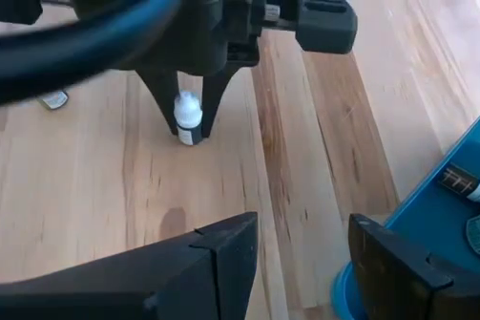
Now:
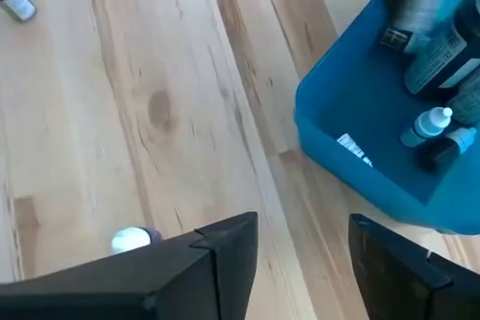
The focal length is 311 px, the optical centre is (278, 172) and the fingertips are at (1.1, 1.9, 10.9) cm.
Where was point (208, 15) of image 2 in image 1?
[246, 126]
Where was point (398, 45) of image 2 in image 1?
[462, 190]
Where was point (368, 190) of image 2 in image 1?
out of view
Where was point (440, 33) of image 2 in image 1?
out of view
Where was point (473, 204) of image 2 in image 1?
out of view
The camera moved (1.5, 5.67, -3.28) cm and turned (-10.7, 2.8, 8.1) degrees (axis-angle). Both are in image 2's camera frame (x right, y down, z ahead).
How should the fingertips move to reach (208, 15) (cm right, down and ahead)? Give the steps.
Match in image 1: (246, 126)
Lens distortion: small
Without the rotation = (246, 126) rotated by (10.7, -2.8, -8.1) degrees = (218, 70)
Parallax in y = 70 - 15 = 55 px
Pixels from centre = 70 - 172 = -102 px
Depth = (focal length * move down - pixels from centre * move ahead) / parallax = (311 * 5.67 - (-102) * (-3.28)) / 55 = (1763.37 - 334.56) / 55 = 1428.81 / 55 = 26.0 cm
Right of the camera = (x - centre x) * depth / focal length = (208 - 278) * 26.0 / 311 = -5.9 cm
Down from the camera = (y - centre y) * depth / focal length = (15 - 172) * 26.0 / 311 = -13.1 cm
From the fingertips = (right, down, depth) - fingertips = (-5.9, -13.1, 26.0) - (1.1, 1.9, 10.9) = (-7.0, -15.0, 15.1) cm
Is that point where the fingertips would close? no
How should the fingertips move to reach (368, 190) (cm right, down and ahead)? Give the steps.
Match in image 1: out of view, so can't triangulate
Depth by eye ≈ 19.6 cm
Right of the camera = (x - centre x) * depth / focal length = (368 - 278) * 19.6 / 311 = 5.7 cm
Down from the camera = (y - centre y) * depth / focal length = (190 - 172) * 19.6 / 311 = 1.1 cm
From the fingertips = (right, down, depth) - fingertips = (5.7, 1.1, 19.6) - (1.1, 1.9, 10.9) = (4.6, -0.8, 8.7) cm
Is that point where the fingertips would close? no
